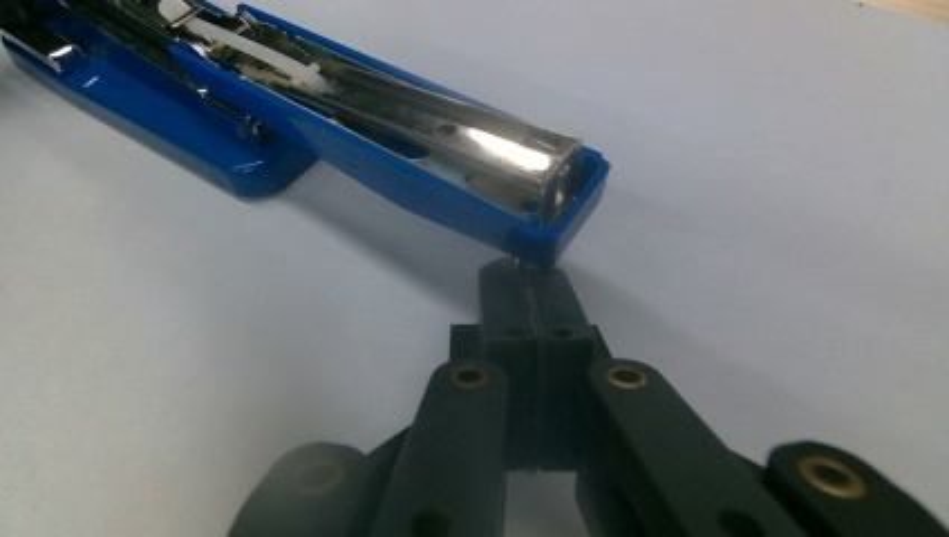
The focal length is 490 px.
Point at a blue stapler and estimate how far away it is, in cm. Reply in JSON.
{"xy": [280, 99], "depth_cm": 11.3}
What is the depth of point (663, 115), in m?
0.154
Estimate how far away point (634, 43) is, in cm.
17.3
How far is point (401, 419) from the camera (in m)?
0.104
